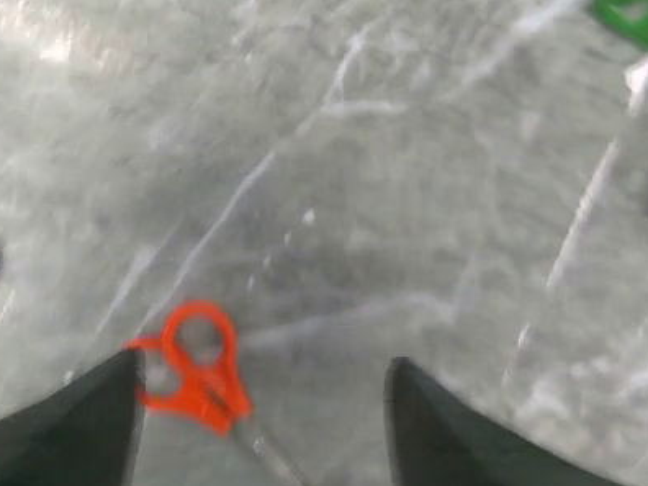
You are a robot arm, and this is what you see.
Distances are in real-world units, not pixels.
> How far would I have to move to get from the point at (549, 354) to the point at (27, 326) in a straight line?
195 mm
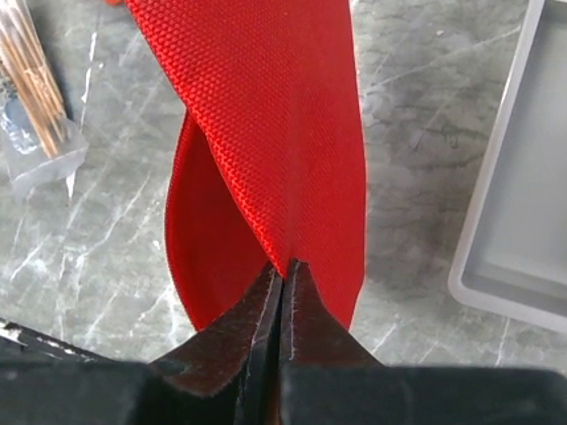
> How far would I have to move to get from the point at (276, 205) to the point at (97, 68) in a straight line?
260 mm
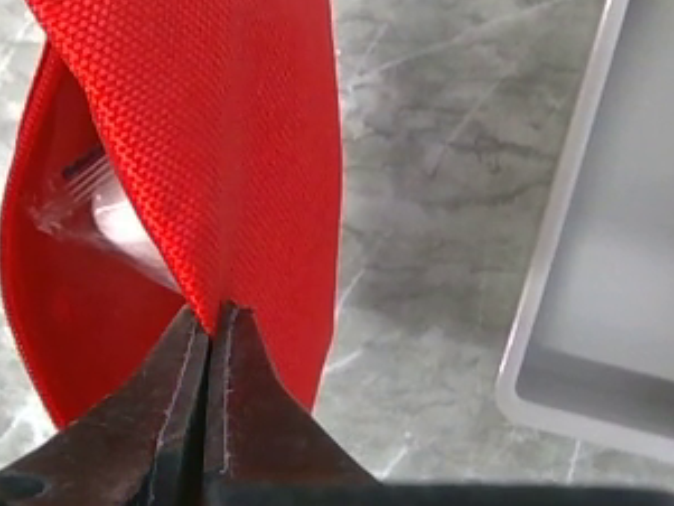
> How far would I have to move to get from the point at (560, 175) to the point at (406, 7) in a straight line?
78 mm
